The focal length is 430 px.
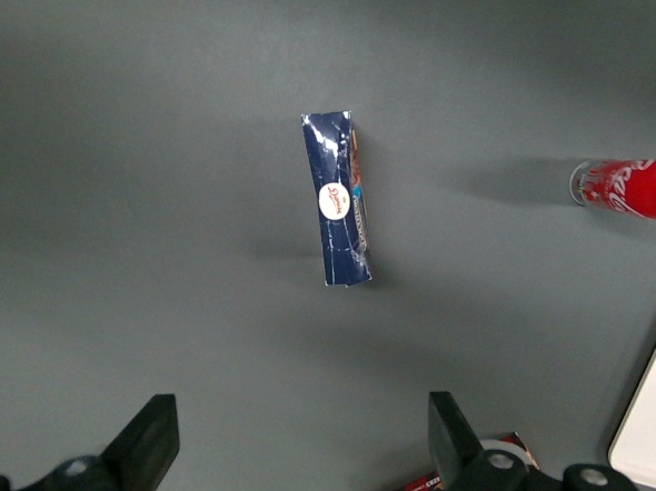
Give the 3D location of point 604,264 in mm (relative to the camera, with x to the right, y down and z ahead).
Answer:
(301, 21, 464)

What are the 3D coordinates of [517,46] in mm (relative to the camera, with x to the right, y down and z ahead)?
(184, -194, 420)

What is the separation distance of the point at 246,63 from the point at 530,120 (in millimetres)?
296

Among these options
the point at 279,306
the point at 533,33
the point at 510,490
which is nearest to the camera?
the point at 510,490

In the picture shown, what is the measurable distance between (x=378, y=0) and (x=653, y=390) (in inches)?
20.23

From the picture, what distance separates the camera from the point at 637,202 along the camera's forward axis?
1.031 feet

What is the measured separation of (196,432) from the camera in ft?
1.854

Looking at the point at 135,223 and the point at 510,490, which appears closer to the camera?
the point at 510,490

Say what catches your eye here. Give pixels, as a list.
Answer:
- narrow blue box (337, 200)

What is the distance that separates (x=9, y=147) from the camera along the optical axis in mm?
492

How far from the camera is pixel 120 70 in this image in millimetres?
459

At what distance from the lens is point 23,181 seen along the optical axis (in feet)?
1.646

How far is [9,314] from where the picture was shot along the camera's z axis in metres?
0.548

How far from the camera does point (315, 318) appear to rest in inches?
20.19

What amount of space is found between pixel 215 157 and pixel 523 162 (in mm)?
328

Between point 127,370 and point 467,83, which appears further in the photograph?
point 127,370

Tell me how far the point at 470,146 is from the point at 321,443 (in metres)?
0.408

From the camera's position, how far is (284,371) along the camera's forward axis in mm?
534
